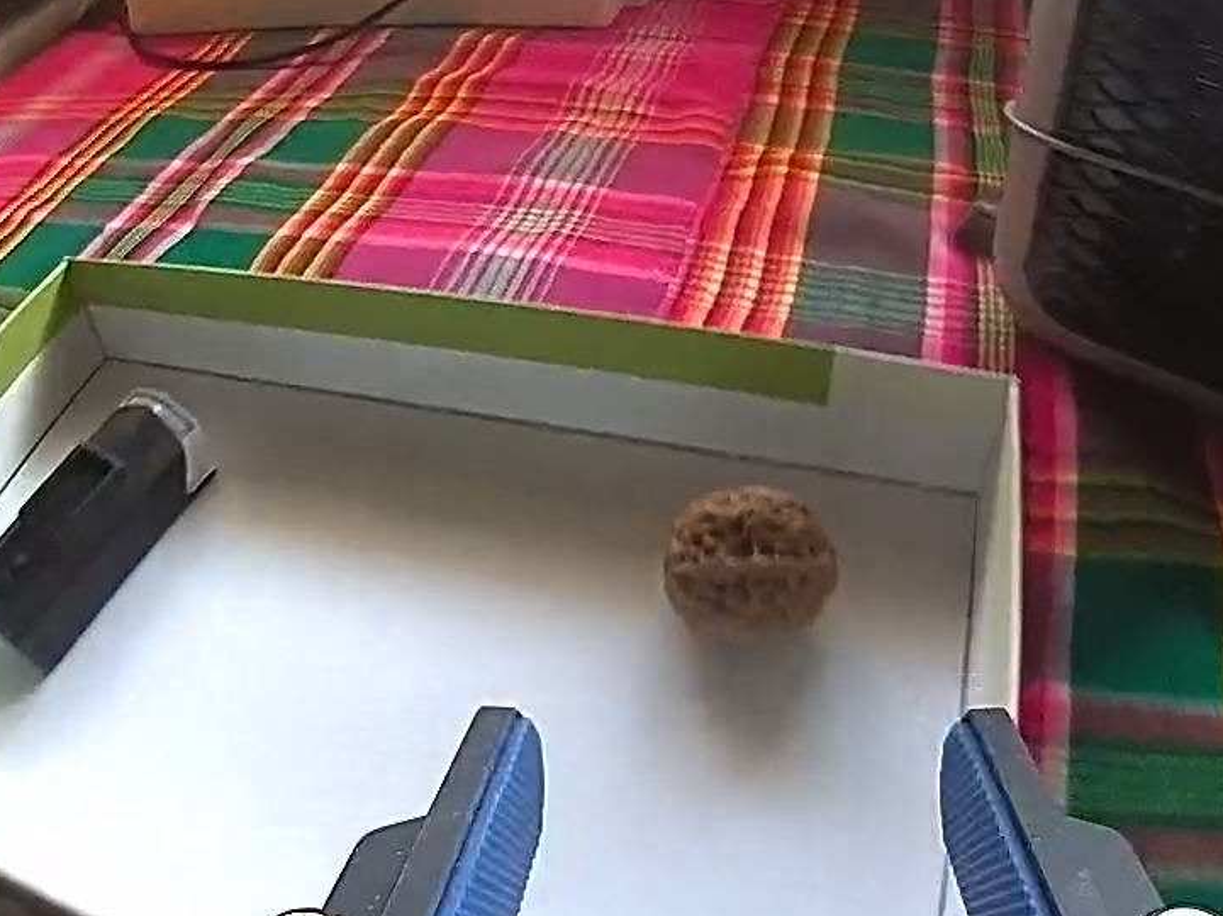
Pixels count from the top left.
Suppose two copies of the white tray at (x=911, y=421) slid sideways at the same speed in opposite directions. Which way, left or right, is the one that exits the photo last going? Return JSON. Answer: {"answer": "left"}
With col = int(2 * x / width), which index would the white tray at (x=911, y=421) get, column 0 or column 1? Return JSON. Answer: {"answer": "column 1"}
